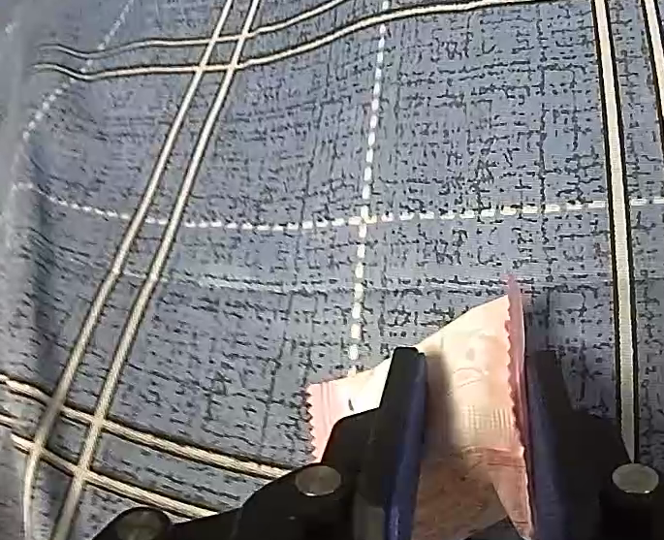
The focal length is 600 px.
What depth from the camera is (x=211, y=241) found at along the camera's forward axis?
18.6cm

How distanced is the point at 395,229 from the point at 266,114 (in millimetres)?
69

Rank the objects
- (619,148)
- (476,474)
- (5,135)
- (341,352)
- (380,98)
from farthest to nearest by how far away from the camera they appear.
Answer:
(5,135), (380,98), (341,352), (619,148), (476,474)

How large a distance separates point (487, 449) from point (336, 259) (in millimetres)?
73

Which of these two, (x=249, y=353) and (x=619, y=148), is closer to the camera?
(x=619, y=148)

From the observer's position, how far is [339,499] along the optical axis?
0.261ft

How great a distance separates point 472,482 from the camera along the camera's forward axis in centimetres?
10.8

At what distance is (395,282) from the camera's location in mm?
152

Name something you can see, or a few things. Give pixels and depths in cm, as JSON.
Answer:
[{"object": "pink snack packet", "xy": [469, 428], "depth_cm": 10.9}]

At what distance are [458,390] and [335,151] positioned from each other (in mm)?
88

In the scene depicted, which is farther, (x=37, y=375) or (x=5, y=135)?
(x=5, y=135)

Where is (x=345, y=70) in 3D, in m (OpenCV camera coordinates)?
(0.003, -0.063, 0.184)

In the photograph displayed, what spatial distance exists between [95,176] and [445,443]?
17.0cm

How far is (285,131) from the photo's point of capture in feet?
0.620

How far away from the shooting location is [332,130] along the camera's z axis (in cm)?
17.9

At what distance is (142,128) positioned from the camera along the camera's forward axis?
21.9 centimetres

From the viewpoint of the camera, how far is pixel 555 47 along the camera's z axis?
0.148 metres

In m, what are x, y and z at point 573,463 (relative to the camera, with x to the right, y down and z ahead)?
(0.034, 0.029, 0.079)
